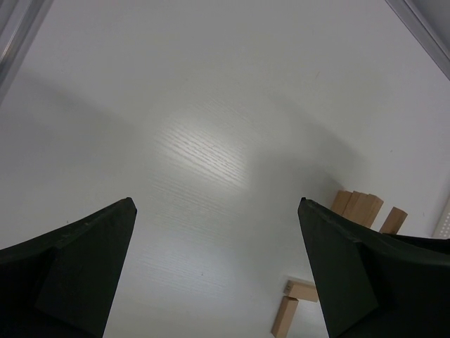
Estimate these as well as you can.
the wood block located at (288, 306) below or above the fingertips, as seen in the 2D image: below
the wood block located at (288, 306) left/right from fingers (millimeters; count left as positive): -116
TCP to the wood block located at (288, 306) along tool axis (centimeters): 4.4
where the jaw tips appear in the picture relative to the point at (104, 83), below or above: below
